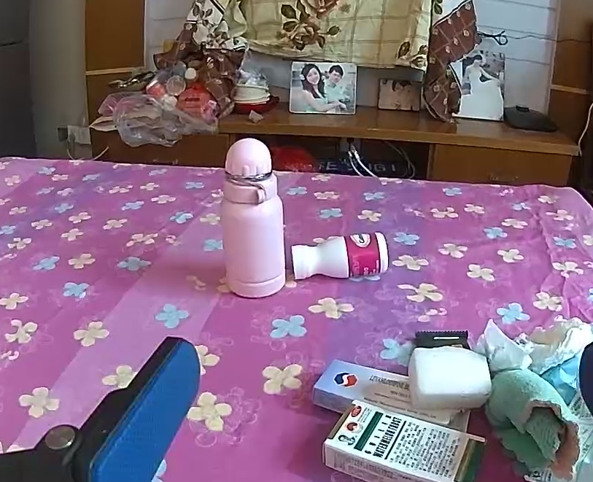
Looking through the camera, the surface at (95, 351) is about 41.0 centimeters away.
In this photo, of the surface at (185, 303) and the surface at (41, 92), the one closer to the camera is the surface at (185, 303).
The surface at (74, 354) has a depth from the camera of 40.4 centimeters.
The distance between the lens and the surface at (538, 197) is 75.5 centimeters.
